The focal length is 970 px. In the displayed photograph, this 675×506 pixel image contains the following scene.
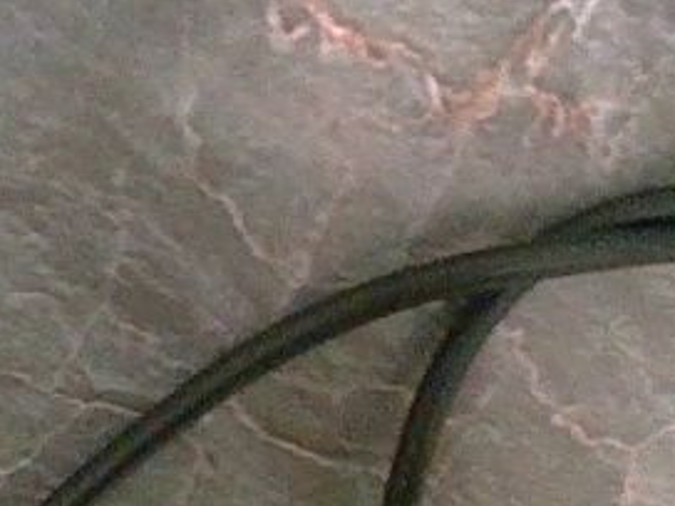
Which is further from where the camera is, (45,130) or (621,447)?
(621,447)

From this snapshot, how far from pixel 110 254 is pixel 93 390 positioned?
0.01 m

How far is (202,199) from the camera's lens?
7.5cm

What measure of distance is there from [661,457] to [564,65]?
1.62 inches

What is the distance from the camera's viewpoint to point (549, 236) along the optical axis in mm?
83

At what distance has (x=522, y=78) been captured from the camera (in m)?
0.08

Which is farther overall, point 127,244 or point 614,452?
point 614,452

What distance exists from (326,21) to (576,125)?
0.076ft

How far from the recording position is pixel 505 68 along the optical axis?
3.08 inches

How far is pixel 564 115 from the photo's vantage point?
3.19 inches

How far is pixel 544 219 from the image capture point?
0.08 m

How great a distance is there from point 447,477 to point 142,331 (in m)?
0.03

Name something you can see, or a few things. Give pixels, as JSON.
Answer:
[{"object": "cable", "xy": [279, 343]}]

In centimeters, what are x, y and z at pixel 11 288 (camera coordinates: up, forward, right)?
(-0.3, 7.3, -2.5)

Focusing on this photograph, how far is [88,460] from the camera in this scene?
80mm

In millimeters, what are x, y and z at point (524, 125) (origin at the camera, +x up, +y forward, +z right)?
(10, 80, 15)

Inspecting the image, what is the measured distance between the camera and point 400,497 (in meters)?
0.09
